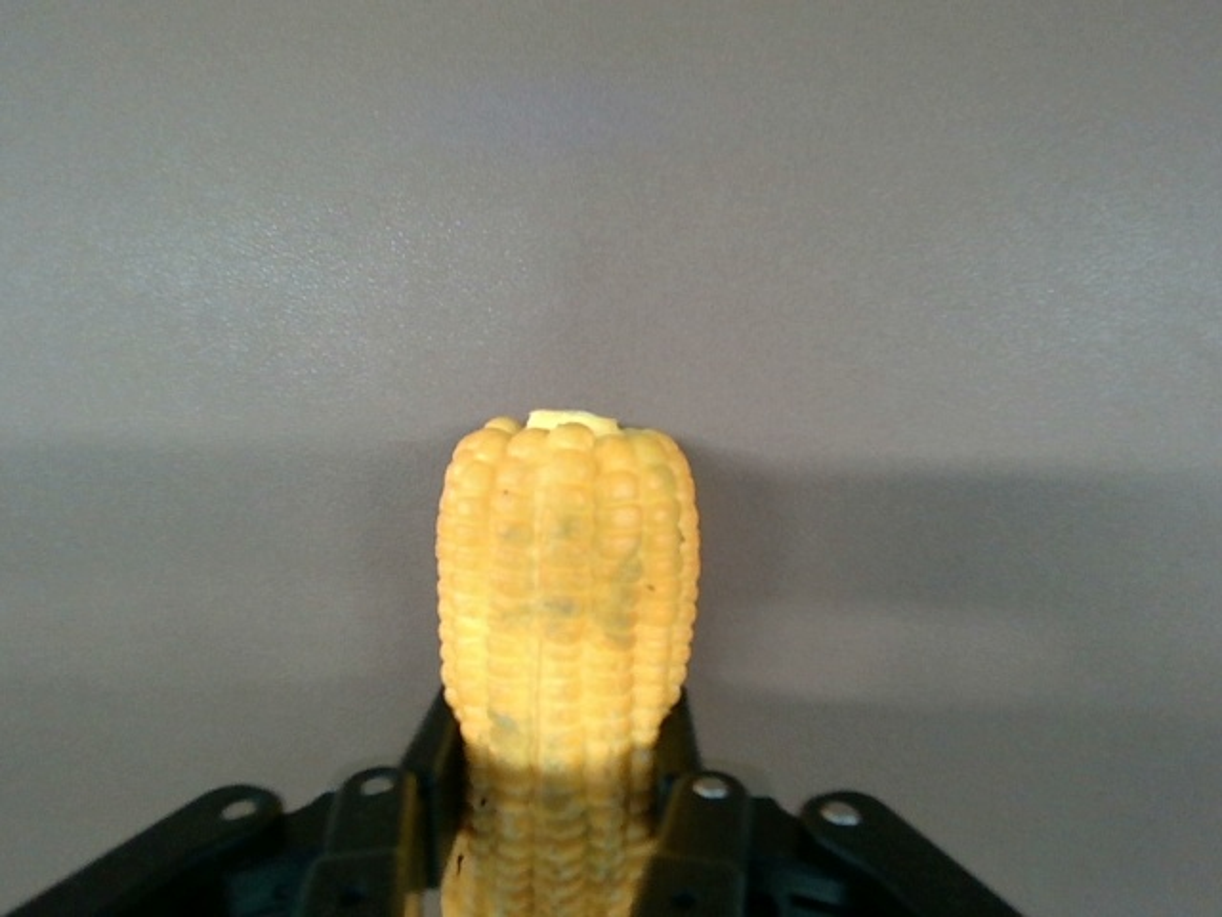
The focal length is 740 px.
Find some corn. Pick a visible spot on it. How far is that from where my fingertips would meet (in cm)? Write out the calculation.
Where the fingertips would meet: pixel (567, 730), depth: about 16.4 cm
Corn: pixel (566, 520), depth: about 12.7 cm
Forward = object depth - fingertip depth = 12.7 - 16.4 = -3.7 cm
Right of the fingertips: about 0.2 cm
Down from the fingertips: about -5.0 cm
Straight-line distance = sqrt(forward^2 + right^2 + down^2) = sqrt((-3.7)^2 + 0.2^2 + (-5.0)^2) = 6.2 cm
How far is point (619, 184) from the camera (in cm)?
15.7
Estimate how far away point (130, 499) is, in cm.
16.8
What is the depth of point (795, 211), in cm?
15.5
